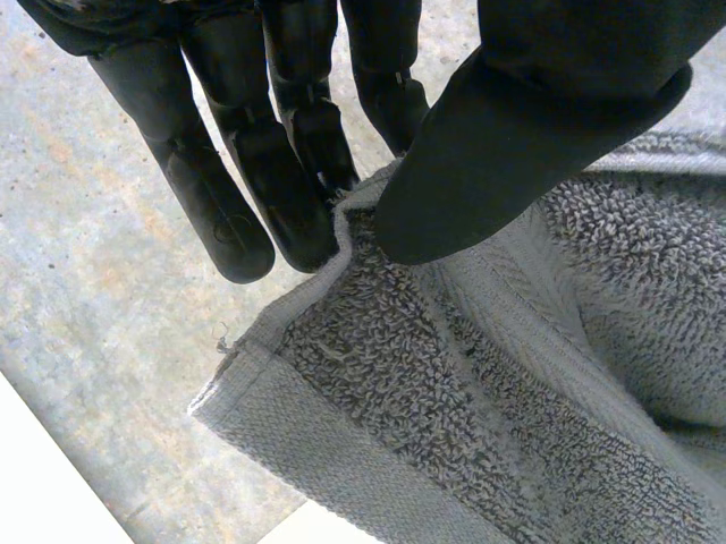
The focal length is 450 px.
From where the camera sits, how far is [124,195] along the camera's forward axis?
2.027ft

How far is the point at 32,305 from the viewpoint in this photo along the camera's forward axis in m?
0.591

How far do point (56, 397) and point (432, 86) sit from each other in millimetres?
701

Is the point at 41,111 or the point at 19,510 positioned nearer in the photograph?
the point at 19,510

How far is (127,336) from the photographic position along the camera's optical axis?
605 millimetres

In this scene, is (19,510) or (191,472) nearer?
(19,510)

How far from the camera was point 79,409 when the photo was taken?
0.590m

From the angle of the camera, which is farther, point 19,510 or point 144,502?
point 144,502

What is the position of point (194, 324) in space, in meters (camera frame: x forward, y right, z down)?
(0.618, -0.236, 0.068)

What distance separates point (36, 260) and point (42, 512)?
31.6 centimetres

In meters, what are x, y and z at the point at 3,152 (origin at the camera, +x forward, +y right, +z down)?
(0.602, -0.491, -0.168)

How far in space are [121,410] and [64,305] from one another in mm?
163

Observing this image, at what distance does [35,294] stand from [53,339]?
0.216 feet

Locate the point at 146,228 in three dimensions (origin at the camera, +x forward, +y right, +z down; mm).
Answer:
(619, -303, -66)

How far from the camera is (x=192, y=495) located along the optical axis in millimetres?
602

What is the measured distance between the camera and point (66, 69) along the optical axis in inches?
24.45

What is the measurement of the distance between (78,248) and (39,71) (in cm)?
25.6

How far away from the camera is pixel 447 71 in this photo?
0.703m

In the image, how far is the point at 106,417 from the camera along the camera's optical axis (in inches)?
23.37

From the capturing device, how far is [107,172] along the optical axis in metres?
0.617

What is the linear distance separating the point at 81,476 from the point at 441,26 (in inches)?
32.87
